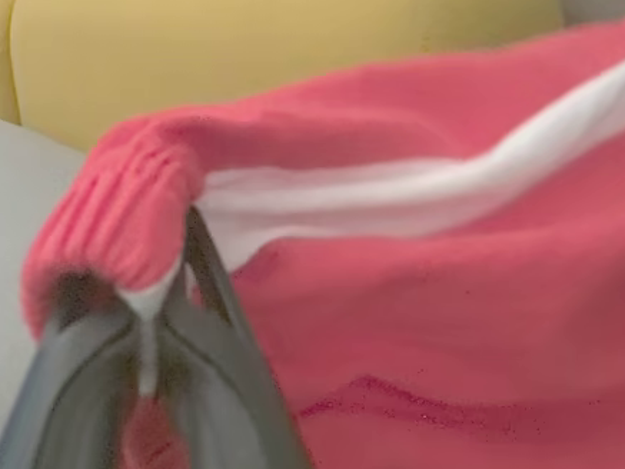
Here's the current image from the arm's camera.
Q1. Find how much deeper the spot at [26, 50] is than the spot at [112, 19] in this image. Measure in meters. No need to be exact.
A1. 0.27m

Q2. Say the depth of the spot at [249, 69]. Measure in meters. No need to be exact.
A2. 0.92m

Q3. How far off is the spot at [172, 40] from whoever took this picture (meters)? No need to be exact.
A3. 1.03m

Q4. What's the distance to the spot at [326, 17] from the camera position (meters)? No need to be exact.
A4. 0.82m

